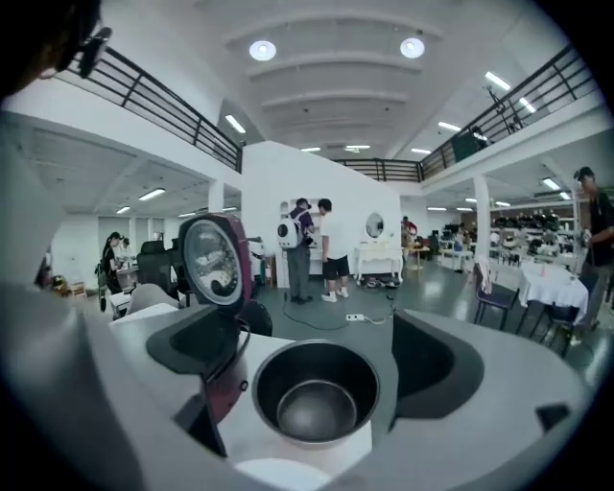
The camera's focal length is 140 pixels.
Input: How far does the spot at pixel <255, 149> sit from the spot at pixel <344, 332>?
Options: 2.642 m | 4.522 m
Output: 4.522 m
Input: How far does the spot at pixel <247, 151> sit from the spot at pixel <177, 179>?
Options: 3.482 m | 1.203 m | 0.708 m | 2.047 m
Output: 2.047 m
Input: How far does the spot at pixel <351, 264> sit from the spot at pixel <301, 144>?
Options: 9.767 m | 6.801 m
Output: 6.801 m
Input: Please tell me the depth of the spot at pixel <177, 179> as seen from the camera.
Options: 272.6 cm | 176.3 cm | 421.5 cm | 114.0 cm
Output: 272.6 cm
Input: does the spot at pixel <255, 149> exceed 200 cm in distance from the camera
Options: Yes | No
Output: Yes
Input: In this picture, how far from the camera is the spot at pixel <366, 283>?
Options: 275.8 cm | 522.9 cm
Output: 275.8 cm
